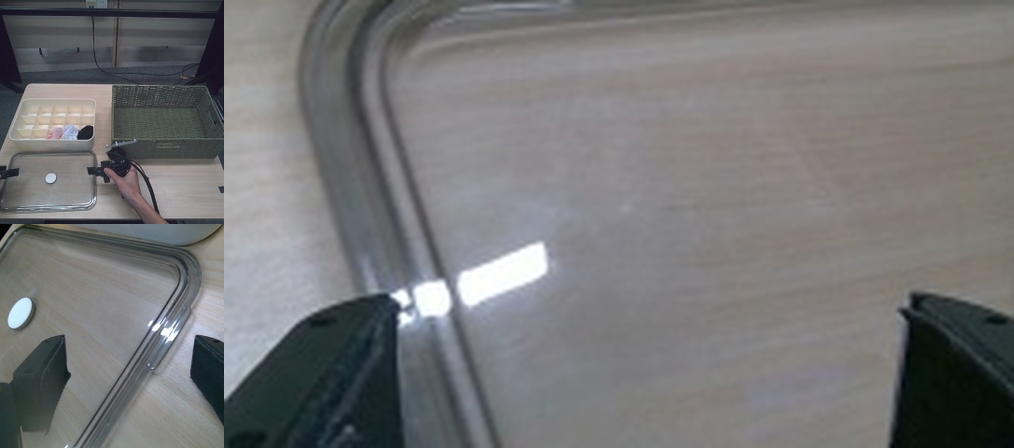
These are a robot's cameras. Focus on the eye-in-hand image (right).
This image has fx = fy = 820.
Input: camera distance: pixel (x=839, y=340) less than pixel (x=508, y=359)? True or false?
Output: false
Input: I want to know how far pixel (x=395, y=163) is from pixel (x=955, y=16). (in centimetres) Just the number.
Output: 14.5
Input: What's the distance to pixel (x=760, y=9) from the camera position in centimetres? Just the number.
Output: 17.5
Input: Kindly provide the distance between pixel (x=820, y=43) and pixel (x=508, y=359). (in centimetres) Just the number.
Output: 10.1
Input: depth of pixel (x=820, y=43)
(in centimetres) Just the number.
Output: 18.0
